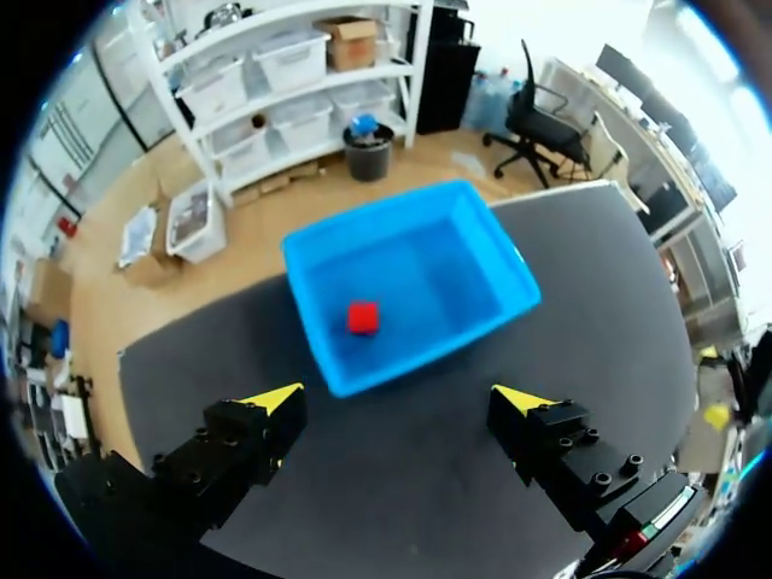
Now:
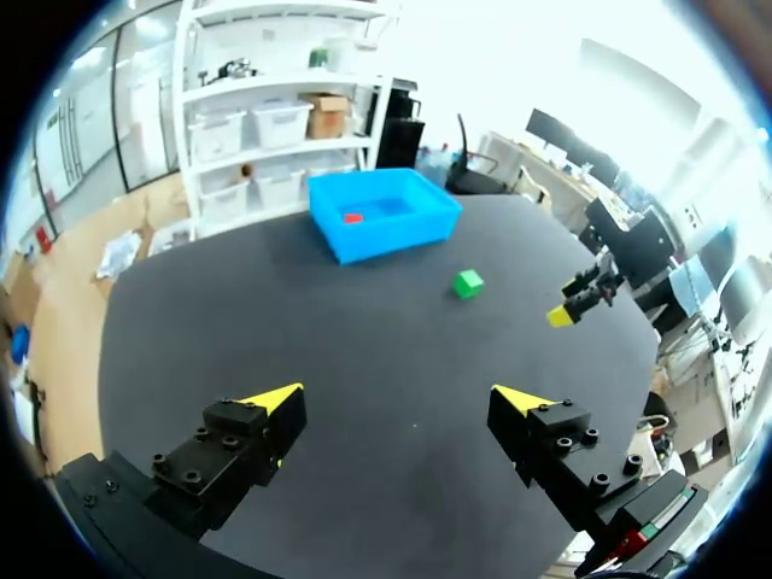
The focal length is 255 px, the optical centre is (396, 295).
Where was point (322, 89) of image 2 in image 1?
[344, 13]
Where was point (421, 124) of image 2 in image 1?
[476, 48]
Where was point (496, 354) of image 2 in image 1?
[512, 491]
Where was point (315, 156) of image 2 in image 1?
[344, 88]
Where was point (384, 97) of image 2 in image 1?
[425, 17]
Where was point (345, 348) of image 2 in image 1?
[354, 496]
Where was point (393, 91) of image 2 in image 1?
[437, 10]
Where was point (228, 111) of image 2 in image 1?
[224, 62]
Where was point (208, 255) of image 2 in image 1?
[192, 353]
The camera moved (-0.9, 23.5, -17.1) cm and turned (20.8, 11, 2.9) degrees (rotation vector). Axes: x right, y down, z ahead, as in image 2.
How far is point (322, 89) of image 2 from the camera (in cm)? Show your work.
Match in image 1: (344, 13)
Lens distortion: too large to triangulate
Depth by eye ≈ 123.5 cm
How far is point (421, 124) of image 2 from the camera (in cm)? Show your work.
Match in image 1: (476, 48)
Lens distortion: too large to triangulate
Depth by eye ≈ 148.8 cm
